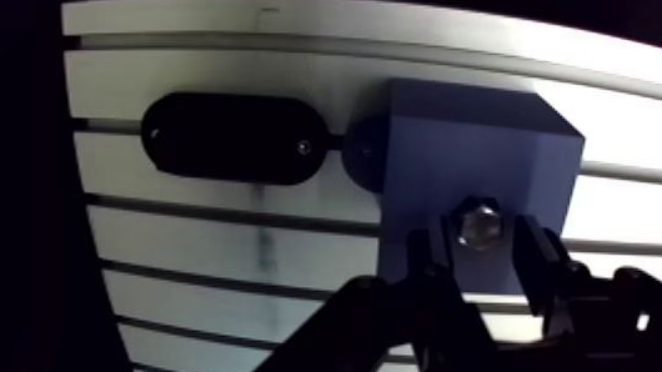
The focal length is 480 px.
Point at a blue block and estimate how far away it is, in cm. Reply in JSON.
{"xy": [482, 144], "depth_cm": 17.3}
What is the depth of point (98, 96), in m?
0.234
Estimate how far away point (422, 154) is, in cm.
17.4
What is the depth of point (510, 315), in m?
0.296
